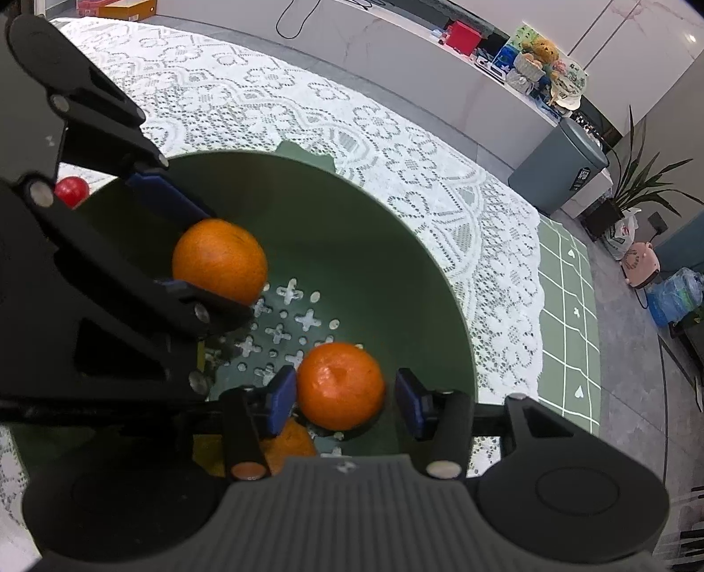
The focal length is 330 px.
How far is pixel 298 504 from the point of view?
1.67 inches

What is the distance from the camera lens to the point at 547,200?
3.741ft

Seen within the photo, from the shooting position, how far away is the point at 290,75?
348 mm

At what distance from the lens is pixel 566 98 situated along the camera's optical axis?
109.1 centimetres

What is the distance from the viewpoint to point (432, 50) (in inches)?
41.72

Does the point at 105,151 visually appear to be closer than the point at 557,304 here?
Yes

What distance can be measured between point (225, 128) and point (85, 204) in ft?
0.639

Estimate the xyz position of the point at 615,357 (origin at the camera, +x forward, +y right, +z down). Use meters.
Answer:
(1.047, 1.109, 0.288)

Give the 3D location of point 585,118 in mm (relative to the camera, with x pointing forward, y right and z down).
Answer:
(1172, 1140, -826)

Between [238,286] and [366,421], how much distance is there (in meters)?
0.092

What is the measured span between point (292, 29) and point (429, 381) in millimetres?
1562

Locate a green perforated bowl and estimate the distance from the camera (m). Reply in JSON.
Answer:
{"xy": [352, 245], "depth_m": 0.175}

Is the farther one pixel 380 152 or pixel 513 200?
pixel 513 200

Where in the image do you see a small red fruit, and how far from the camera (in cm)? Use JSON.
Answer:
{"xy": [72, 190], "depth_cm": 16.2}

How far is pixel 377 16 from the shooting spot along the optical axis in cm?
101.3

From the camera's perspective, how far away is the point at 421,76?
116.8 centimetres

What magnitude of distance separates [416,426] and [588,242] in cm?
173.6

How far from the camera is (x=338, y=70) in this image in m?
1.226

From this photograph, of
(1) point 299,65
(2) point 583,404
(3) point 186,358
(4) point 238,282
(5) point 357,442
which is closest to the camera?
(3) point 186,358
